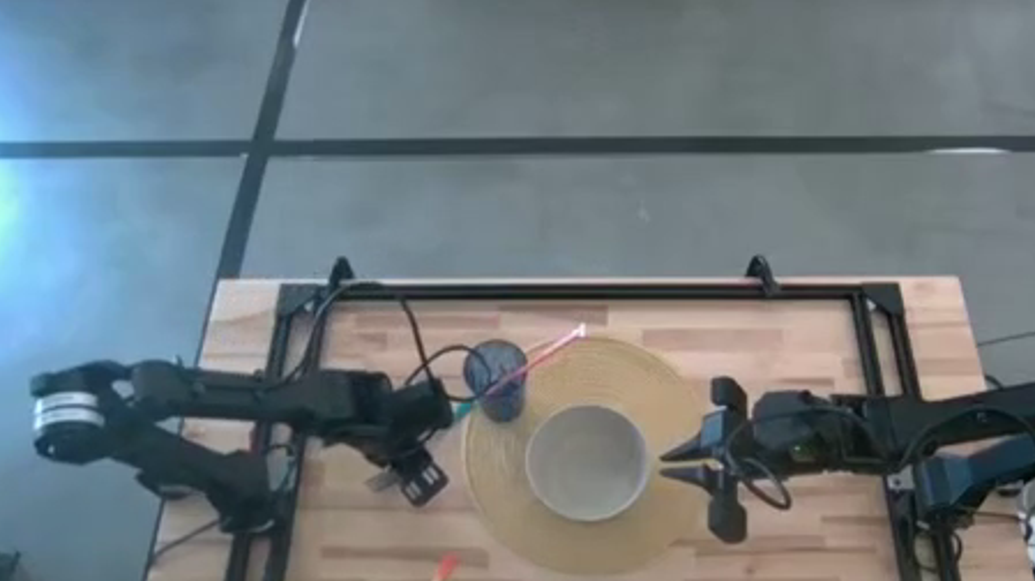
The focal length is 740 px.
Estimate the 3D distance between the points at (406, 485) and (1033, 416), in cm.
70.9
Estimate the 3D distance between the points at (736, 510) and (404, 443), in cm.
42.9
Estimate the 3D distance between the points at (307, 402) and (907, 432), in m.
0.62
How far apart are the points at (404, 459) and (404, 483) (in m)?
0.03
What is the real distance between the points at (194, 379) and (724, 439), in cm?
53.5
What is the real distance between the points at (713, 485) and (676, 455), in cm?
7.0
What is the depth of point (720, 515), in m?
0.79
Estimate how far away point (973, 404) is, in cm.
71.8
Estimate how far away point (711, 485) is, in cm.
82.8
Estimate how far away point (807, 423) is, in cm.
70.7
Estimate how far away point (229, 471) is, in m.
0.89
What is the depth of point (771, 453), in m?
0.79
